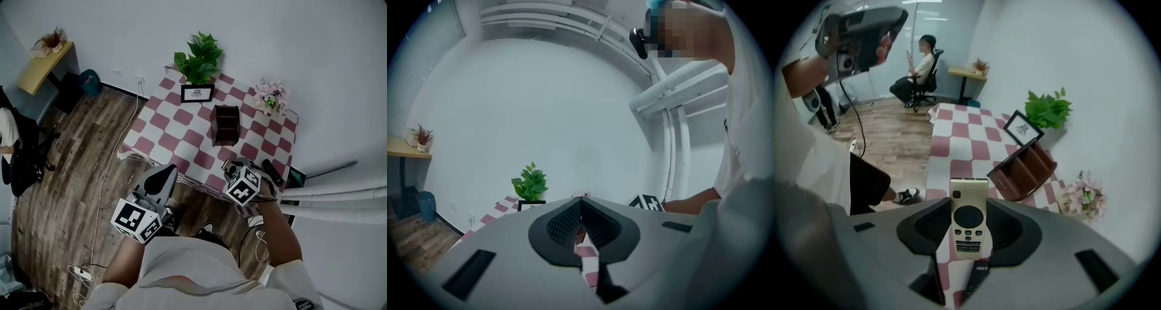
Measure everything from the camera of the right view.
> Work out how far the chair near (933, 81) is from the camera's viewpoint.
1255 millimetres
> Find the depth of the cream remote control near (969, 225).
95 millimetres
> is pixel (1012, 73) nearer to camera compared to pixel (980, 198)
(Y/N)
N
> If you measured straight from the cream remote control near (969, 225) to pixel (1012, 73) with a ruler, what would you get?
1097 millimetres
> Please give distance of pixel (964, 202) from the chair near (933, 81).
1807 millimetres
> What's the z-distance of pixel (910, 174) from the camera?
960 millimetres
